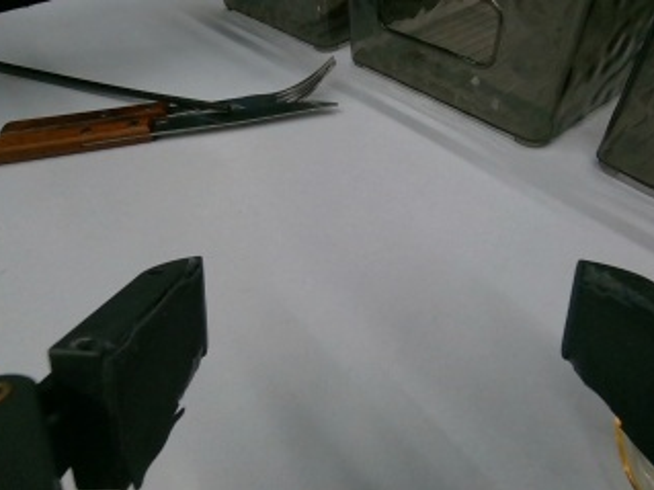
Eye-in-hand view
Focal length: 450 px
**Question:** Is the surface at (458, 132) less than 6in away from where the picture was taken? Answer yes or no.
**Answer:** no

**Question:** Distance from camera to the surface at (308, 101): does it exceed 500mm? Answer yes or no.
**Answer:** no

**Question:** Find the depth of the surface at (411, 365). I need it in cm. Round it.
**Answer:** 15cm

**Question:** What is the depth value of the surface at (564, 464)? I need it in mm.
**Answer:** 123mm

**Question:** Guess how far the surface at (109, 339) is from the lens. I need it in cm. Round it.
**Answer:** 6cm

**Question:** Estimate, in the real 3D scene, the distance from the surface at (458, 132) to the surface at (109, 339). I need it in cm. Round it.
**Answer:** 21cm

